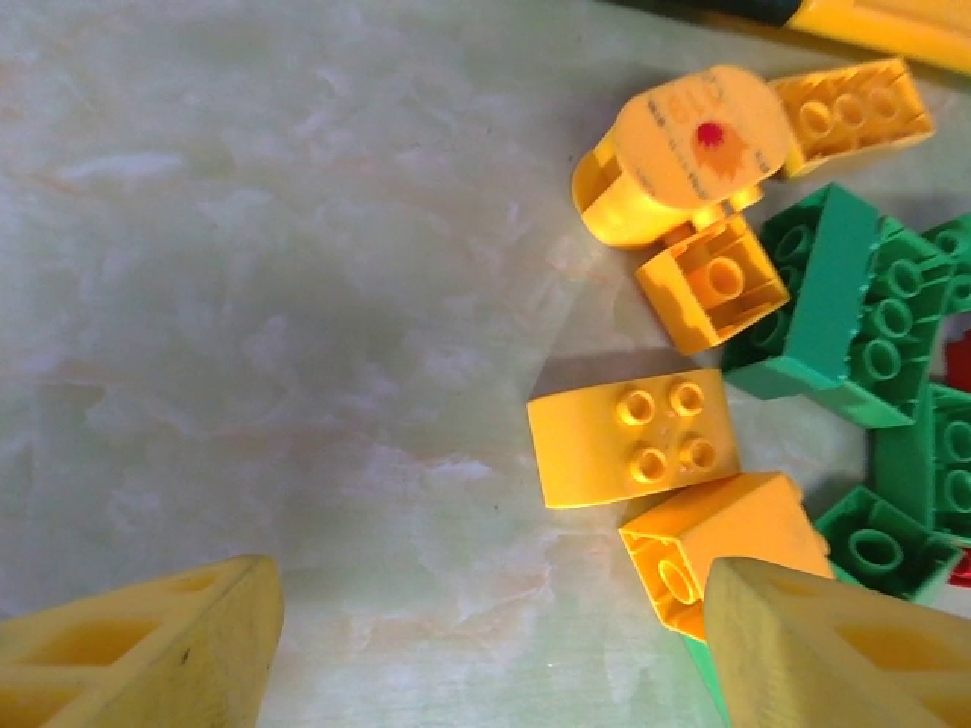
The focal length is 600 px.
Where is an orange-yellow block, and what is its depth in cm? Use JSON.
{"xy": [618, 440], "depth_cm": 16.2}
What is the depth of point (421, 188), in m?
0.183
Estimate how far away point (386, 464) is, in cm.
16.5
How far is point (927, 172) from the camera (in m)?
0.241
